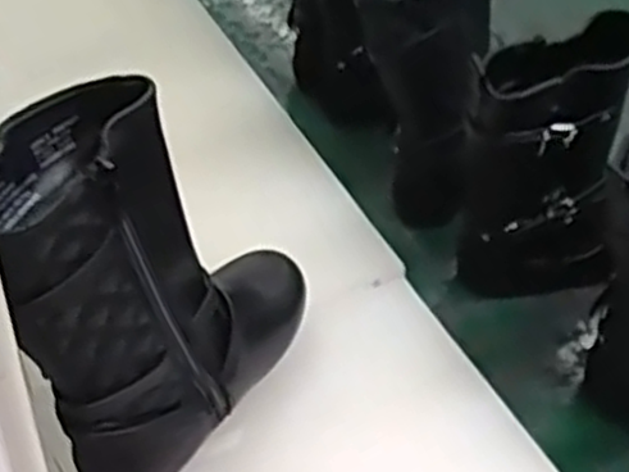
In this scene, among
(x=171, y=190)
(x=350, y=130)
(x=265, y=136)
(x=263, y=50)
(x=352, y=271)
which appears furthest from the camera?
(x=263, y=50)

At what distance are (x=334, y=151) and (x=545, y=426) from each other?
32.5cm

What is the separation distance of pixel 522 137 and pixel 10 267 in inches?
12.11

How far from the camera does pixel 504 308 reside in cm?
64.7

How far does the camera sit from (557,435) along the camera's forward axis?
1.850ft

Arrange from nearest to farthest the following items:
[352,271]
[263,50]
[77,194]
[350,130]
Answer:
[77,194] < [352,271] < [350,130] < [263,50]

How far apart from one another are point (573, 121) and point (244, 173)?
0.230m

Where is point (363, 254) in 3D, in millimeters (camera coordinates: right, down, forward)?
(30, 12, 603)

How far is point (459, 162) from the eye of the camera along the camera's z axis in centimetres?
66.0

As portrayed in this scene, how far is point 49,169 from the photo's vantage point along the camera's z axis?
0.406 meters

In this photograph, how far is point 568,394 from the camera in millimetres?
594

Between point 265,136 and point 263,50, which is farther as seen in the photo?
point 263,50

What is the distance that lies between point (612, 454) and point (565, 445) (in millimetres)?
29

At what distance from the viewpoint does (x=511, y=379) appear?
0.602m

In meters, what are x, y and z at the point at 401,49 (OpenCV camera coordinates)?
(0.055, -0.117, 0.607)

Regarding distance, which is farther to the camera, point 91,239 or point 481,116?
point 481,116

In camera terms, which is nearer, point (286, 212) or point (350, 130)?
point (286, 212)

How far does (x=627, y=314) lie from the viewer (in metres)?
0.520

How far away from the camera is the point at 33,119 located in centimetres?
39.6

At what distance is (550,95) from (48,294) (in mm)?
299

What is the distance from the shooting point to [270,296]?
1.751 ft

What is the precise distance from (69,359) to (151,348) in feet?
0.150

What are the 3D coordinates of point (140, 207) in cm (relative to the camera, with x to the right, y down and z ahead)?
(-7.0, -1.2, 38.6)
